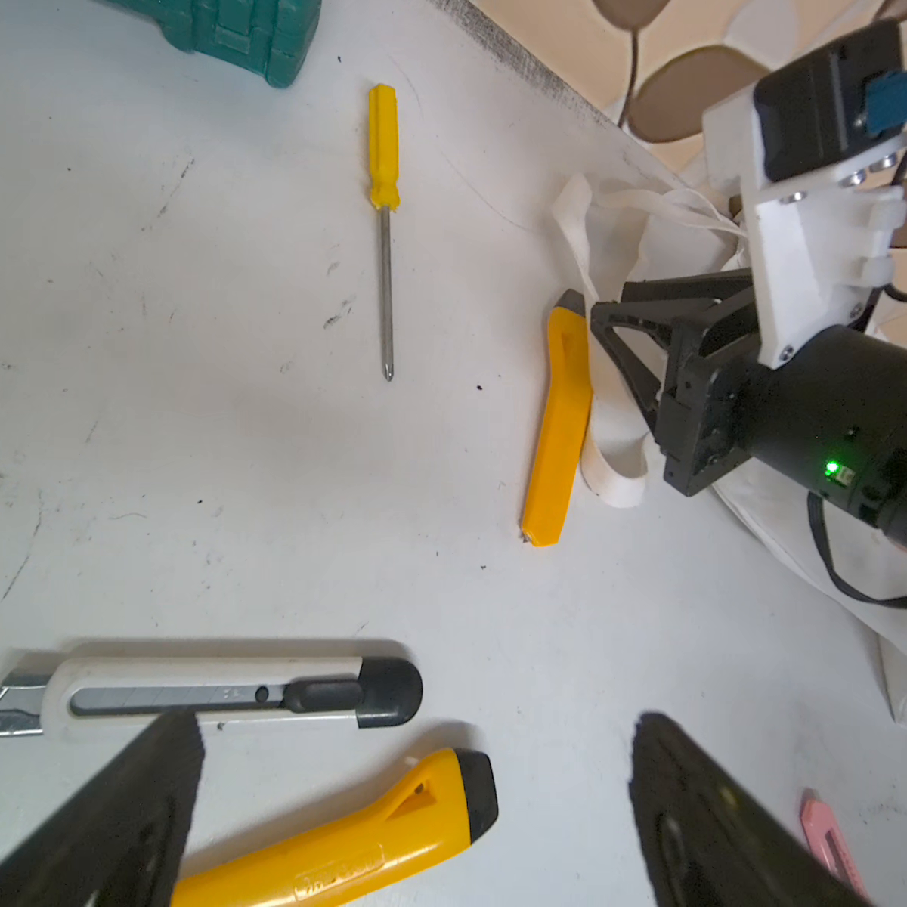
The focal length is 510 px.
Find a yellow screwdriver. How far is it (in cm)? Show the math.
Pixel: (379, 99)
Endpoints: (381, 84), (391, 379)
Size in the image = sqrt((391 - 381)^2 + (379 - 84)^2) = 295 px
Physical size ≈ 16.1 cm
Distance from the camera = focal length * physical size / size in the image = 510 * 16.1 / 295 = 27.8 cm
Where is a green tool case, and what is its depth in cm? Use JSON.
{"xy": [248, 32], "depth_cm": 24.9}
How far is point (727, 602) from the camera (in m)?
0.345
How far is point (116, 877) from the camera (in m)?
0.071
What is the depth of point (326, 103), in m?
0.292
